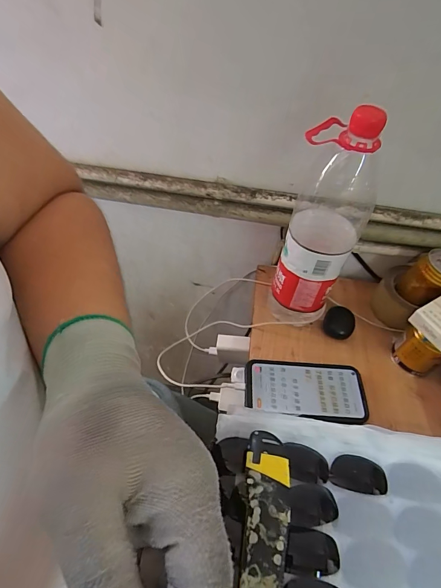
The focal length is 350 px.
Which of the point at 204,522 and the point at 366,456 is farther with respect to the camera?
the point at 366,456

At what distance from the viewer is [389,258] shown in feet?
1.96

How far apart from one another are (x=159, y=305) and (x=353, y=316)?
41.9 centimetres

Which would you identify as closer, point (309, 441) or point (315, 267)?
point (309, 441)

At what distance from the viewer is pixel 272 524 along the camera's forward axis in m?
0.29

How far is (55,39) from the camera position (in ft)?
1.39

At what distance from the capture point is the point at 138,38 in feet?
1.32

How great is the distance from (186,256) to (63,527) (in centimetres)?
58.1

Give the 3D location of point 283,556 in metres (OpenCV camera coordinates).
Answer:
(0.050, 0.208, 0.280)

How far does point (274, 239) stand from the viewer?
23.49 inches

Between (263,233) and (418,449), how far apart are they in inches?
14.69

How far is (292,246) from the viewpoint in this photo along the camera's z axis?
456mm

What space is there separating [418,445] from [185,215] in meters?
0.46

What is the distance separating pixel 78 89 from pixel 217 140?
0.20 meters

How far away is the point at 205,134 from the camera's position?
1.506 feet

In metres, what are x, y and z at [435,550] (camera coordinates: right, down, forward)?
(0.190, 0.227, 0.312)

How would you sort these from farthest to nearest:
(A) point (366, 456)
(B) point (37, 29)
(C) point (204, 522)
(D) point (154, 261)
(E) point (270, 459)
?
(D) point (154, 261), (B) point (37, 29), (A) point (366, 456), (E) point (270, 459), (C) point (204, 522)

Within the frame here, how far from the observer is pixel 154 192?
0.55 m

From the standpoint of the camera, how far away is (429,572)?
0.30m

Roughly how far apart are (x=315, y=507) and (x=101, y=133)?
54.7cm

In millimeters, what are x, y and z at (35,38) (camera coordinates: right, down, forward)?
(-225, -311, 430)

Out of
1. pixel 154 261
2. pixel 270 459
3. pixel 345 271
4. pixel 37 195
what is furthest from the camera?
pixel 154 261

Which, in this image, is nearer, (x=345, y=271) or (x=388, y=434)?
(x=388, y=434)
